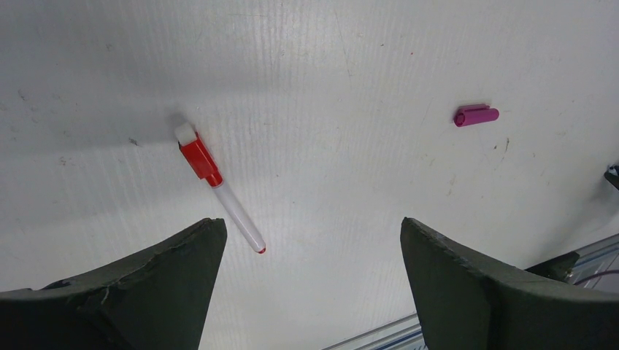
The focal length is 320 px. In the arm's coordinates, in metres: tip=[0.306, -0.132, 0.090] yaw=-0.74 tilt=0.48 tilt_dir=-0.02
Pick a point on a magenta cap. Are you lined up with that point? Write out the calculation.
Magenta cap: at (478, 113)
Spot straight below the gripper: (271, 149)
Gap right in the picture ≈ 0.174 m
Gap up in the picture ≈ 0.002 m
Picture right, in the arm's axes = (cos(yaw), sin(yaw)) = (cos(-0.74), sin(-0.74)) = (0.738, -0.674)
Picture up, in the arm's axes = (-sin(yaw), cos(yaw)) = (0.674, 0.738)
Move = gap right × picture right + gap up × picture up = 0.174 × (0.738, -0.674) + 0.002 × (0.674, 0.738) = (0.130, -0.116) m
Goal = tip + move = (0.306, -0.132) + (0.130, -0.116) = (0.436, -0.248) m
Distance to move = √(0.130² + (-0.116)²) = 0.174 m
Lined up (within 0.02 m)? 0.174 ≥ 0.02, so no
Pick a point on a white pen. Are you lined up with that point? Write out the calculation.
White pen: at (194, 149)
Spot straight below the gripper: (271, 149)
Gap right in the picture ≈ -0.045 m
Gap up in the picture ≈ 0.014 m
Picture right, in the arm's axes = (cos(yaw), sin(yaw)) = (cos(-0.74), sin(-0.74)) = (0.738, -0.674)
Picture up, in the arm's axes = (-sin(yaw), cos(yaw)) = (0.674, 0.738)
Move = gap right × picture right + gap up × picture up = -0.045 × (0.738, -0.674) + 0.014 × (0.674, 0.738) = (-0.024, 0.041) m
Goal = tip + move = (0.306, -0.132) + (-0.024, 0.041) = (0.282, -0.091) m
Distance to move = √((-0.024)² + 0.041²) = 0.048 m
Lined up (within 0.02 m)? 0.048 ≥ 0.02, so no
